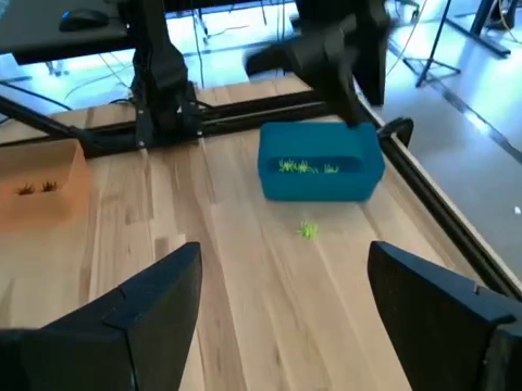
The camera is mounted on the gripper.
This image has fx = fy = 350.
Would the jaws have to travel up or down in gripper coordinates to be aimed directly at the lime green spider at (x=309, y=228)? down
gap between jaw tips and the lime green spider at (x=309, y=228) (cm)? 41.2
